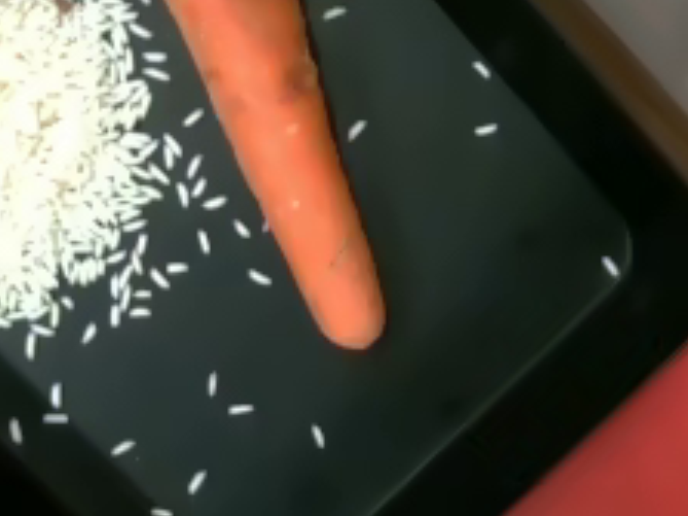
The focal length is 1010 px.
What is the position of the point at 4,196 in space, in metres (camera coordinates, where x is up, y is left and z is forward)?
(0.016, 0.088, 0.276)

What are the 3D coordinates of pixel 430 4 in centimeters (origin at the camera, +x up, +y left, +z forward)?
(6.9, -2.4, 27.3)

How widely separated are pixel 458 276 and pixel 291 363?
0.171 feet

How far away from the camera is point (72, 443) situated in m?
0.28

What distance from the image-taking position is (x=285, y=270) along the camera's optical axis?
0.28m

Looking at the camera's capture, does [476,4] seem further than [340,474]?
No

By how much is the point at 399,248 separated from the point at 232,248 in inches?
1.79

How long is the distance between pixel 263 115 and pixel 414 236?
0.06 meters

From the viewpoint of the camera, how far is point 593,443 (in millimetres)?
288

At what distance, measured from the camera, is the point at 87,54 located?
0.27m

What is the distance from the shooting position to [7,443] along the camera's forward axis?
28.3 centimetres

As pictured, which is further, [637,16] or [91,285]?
[91,285]

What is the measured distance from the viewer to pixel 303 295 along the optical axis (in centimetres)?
28.1

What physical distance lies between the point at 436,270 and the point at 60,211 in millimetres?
102

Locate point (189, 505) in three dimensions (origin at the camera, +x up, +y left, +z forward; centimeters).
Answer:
(-6.9, 4.2, 28.6)

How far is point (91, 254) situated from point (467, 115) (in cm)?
10.8

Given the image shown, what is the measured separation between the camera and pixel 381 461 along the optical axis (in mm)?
286

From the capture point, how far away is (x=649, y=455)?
11.38 inches

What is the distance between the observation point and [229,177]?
0.28 meters
